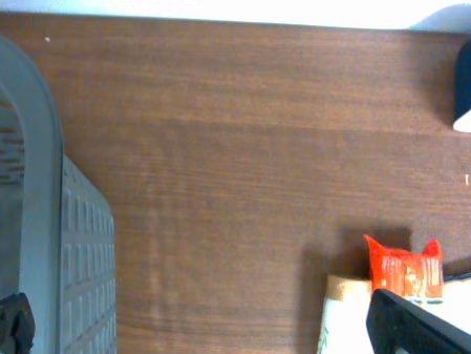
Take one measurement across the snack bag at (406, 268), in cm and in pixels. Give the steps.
Physical size: about 7.5 cm
Edges: (371, 266), (441, 270)
Apparent size = sqrt((441 - 371)^2 + (270 - 266)^2) = 70 px
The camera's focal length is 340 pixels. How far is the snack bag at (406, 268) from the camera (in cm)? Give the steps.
Depth = focal length * physical size / apparent size = 340 * 7.5 / 70 = 36.4 cm
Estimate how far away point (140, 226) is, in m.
0.43
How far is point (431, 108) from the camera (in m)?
0.45
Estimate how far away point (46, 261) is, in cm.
15.4
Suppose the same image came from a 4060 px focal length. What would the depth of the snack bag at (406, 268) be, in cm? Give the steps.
Depth = focal length * physical size / apparent size = 4060 * 7.5 / 70 = 435.0 cm
